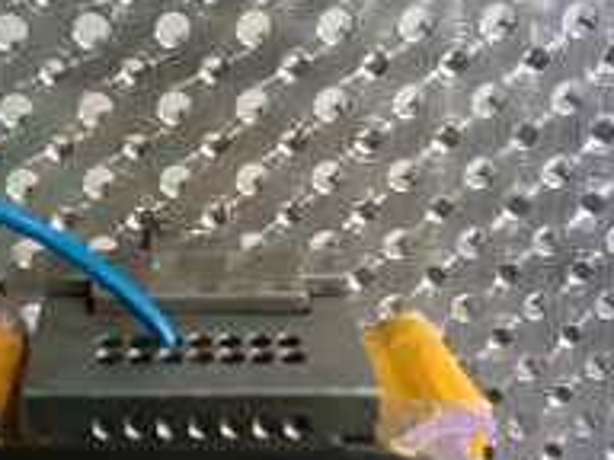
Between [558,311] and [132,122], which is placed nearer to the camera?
[132,122]

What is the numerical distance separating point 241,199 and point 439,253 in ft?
0.186

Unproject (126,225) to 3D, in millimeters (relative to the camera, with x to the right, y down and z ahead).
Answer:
(-48, -1, 252)

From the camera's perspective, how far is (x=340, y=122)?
249 mm

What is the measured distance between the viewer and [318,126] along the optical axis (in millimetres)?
249

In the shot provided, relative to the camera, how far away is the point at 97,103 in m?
0.237

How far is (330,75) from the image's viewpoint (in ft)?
0.799

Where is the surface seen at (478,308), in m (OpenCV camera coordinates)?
(0.047, 0.022, 0.279)

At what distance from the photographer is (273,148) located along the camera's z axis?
0.818 feet

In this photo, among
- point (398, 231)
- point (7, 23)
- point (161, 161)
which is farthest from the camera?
point (398, 231)

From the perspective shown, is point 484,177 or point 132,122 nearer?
point 132,122

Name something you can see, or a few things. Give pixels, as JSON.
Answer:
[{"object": "grey connector", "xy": [199, 388]}]

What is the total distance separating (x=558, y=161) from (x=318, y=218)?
0.210 feet

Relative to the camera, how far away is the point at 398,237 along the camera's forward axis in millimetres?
268

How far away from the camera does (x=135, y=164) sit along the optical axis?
245mm

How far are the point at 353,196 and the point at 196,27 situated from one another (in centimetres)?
6.2

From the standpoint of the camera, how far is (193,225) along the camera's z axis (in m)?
0.255

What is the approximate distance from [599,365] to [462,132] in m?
0.085
